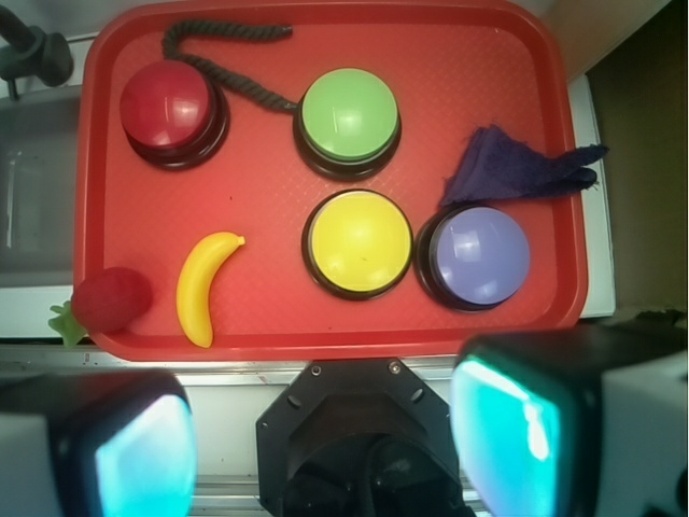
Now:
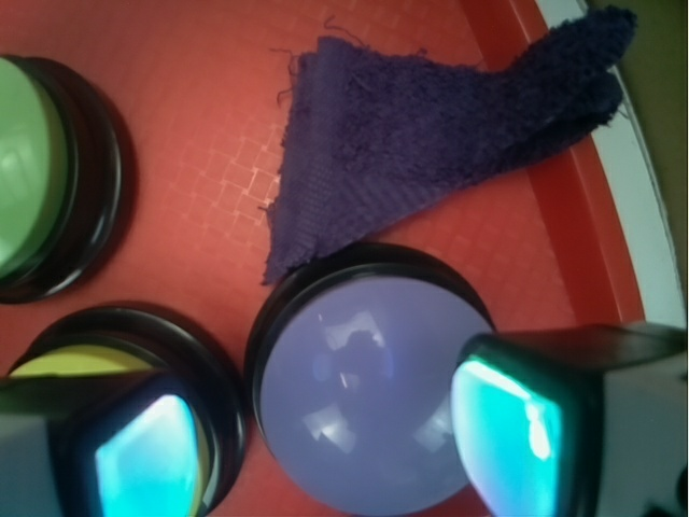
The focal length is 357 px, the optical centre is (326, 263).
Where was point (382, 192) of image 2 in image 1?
[497, 185]
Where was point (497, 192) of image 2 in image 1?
[537, 207]
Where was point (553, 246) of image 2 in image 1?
[555, 237]
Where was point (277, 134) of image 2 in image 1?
[458, 152]
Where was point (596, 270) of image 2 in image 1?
[570, 248]
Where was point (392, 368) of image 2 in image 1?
[489, 241]
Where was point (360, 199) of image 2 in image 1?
[488, 185]
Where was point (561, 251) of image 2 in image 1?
[558, 240]
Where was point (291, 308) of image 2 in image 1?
[457, 211]
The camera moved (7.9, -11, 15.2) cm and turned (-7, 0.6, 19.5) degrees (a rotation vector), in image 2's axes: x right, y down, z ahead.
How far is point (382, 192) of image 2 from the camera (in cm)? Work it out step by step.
In image 1: (497, 185)
Lens distortion: small
With the camera's turn undone = (497, 185) rotated by (7, -0.6, -19.5) degrees = (455, 84)
Parallax in y = 84 − 192 = -108 px
Pixels from centre = 84 − 263 = -179 px
Depth = (focal length × move down − pixels from centre × move ahead) ÷ parallax = (357 × (-11) − (-179) × 15.2) ÷ (-108) = (-3927 − (-2720.8)) ÷ (-108) = -1206.2 ÷ (-108) = 11.2 cm
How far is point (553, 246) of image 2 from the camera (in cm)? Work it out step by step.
In image 1: (555, 237)
Lens distortion: too large to triangulate
Depth by eye ≈ 12.6 cm
